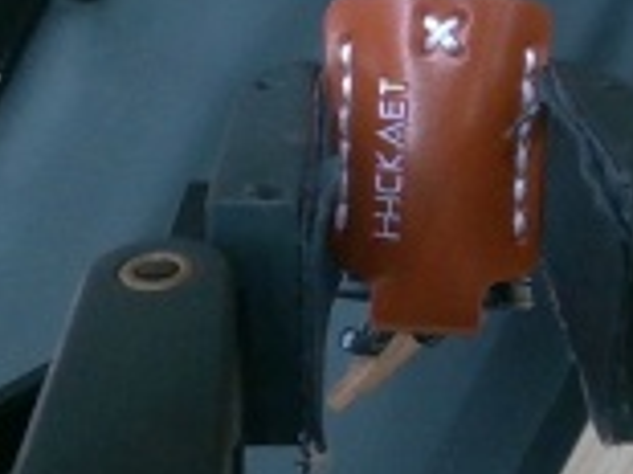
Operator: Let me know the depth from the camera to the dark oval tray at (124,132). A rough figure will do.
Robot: About 21 cm
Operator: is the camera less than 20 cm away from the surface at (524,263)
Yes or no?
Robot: Yes
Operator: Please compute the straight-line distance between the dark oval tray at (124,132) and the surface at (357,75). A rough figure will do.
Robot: About 13 cm
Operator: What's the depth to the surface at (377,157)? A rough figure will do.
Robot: About 10 cm
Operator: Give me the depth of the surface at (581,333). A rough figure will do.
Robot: About 9 cm
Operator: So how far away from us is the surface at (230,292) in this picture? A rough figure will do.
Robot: About 8 cm
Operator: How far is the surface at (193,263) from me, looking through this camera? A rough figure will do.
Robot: About 8 cm
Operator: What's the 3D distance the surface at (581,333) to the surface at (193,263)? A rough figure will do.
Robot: About 4 cm
